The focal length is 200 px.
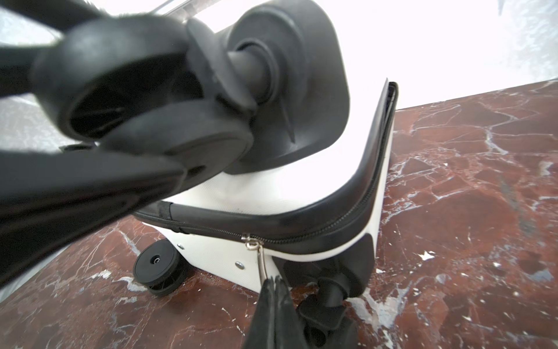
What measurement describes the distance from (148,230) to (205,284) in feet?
0.758

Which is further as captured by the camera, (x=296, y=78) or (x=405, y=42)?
(x=405, y=42)

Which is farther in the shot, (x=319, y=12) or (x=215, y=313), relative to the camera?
(x=215, y=313)

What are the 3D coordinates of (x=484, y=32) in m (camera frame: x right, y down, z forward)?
(0.441, -0.278, 0.409)

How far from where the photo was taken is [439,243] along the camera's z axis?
212 millimetres

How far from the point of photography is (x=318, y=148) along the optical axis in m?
0.102

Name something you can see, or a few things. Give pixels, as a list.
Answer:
- wheel (121, 84)

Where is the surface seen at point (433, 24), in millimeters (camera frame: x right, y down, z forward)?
(349, -305, 424)

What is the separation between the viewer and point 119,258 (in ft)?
1.219

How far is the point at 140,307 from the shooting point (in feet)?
0.880

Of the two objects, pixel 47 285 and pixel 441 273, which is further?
pixel 47 285

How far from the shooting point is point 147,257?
0.277 m

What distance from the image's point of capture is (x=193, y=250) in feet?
0.738

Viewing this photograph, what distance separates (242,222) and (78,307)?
1.234ft

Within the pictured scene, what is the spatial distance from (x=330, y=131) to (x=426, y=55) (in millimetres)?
540

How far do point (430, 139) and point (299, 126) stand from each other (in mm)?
383

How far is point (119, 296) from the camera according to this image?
297 mm

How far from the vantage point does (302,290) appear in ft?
0.713
